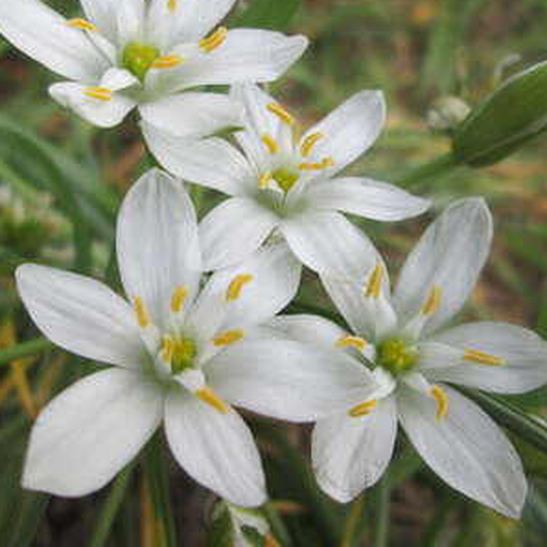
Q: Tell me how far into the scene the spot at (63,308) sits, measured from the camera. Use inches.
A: Approx. 5.2in.
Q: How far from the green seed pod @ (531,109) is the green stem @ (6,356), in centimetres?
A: Approx. 7.0cm.
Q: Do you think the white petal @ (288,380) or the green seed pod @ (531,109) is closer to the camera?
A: The white petal.
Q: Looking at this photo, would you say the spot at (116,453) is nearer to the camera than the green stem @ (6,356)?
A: Yes.
